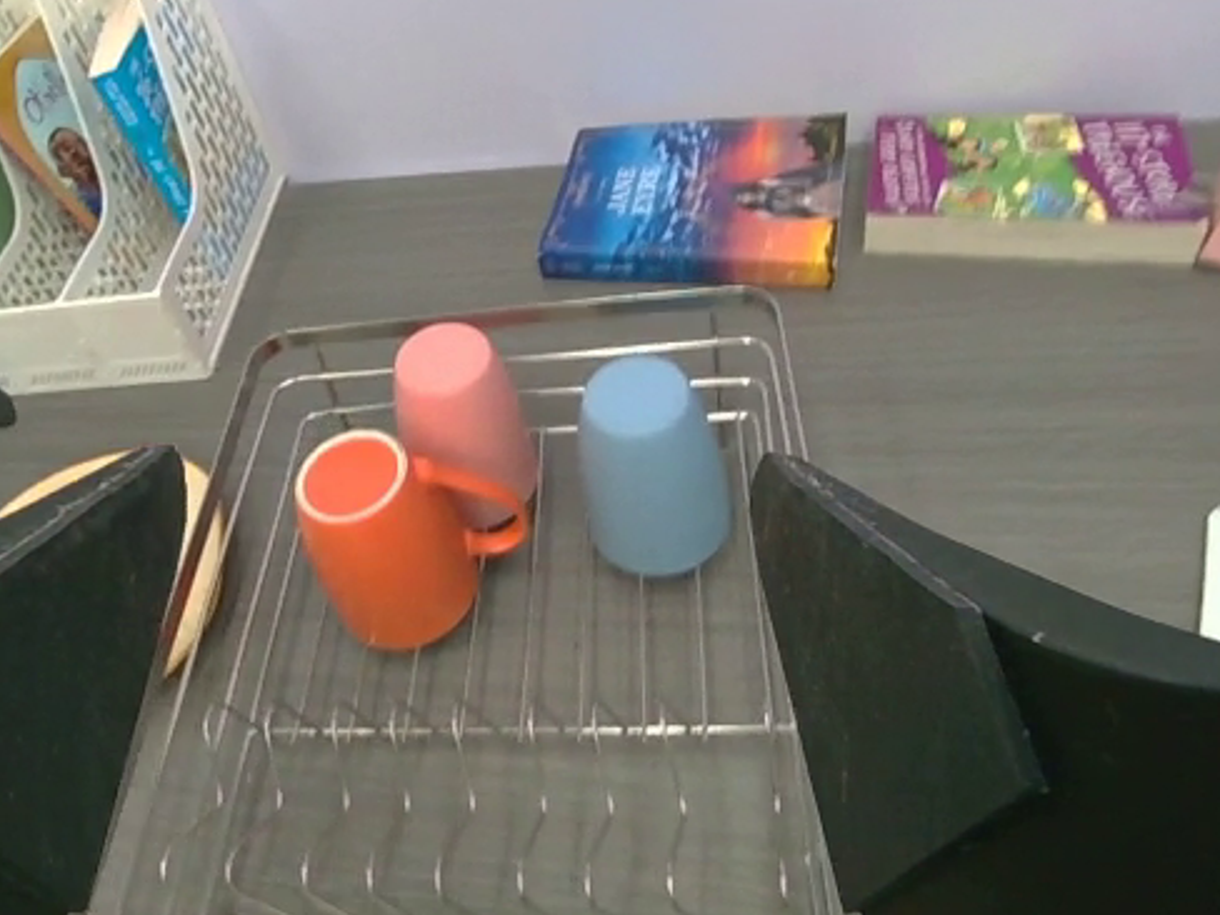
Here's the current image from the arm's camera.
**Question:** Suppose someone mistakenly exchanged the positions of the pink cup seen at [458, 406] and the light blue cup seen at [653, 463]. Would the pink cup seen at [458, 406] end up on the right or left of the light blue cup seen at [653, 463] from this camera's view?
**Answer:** right

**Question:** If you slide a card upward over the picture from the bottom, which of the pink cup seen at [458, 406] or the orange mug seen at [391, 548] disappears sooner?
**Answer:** the orange mug

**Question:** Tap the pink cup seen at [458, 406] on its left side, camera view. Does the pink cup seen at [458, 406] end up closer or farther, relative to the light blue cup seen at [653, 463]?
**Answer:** closer

